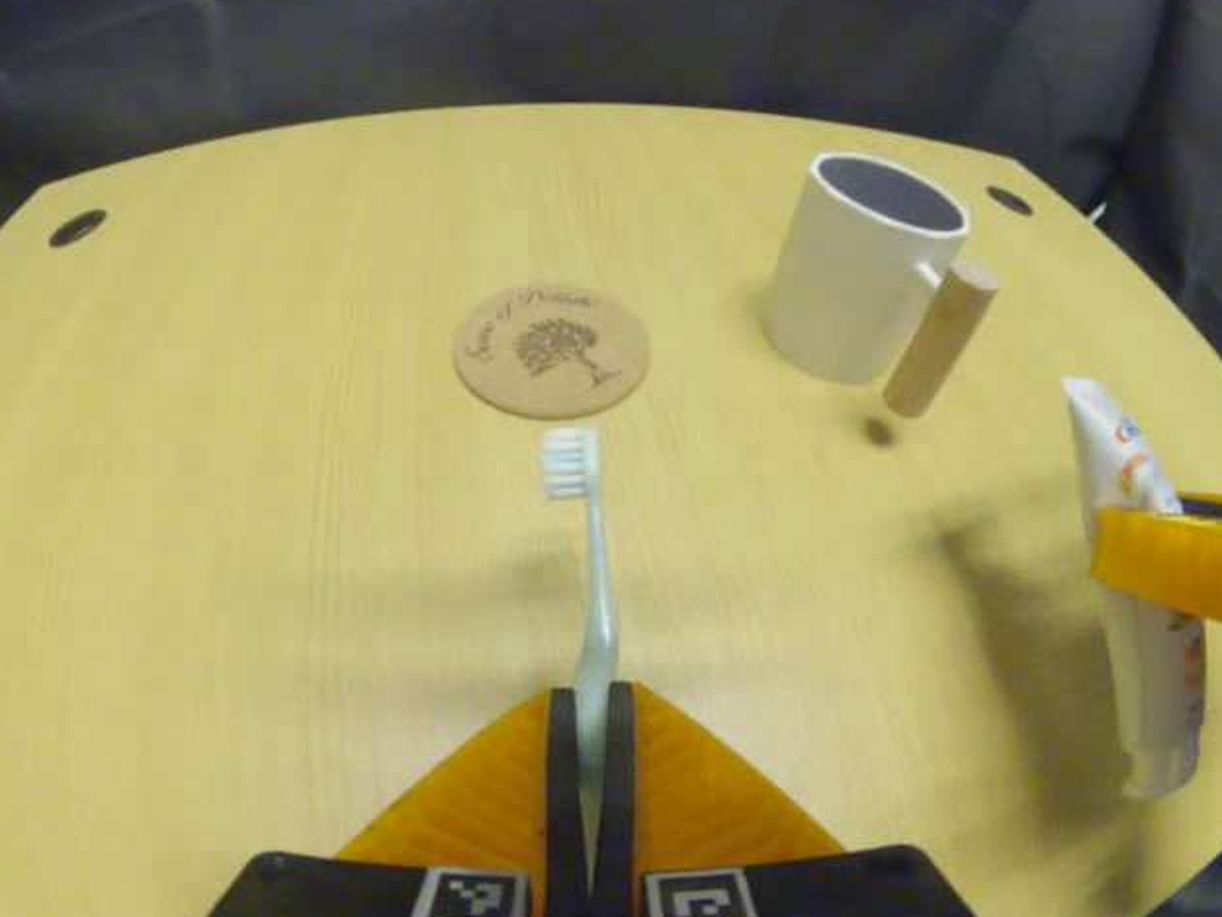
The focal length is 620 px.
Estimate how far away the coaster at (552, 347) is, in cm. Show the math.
Actual size ~ 10.2 cm
Edge pixels: (454, 350), (648, 350)
Size in the image = 648 - 454 = 194 px
Depth = focal length * actual size / size in the image = 620 * 10.2 / 194 = 32.6 cm
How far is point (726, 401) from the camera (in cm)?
31.1
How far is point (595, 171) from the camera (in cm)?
47.3
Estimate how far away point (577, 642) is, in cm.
22.7
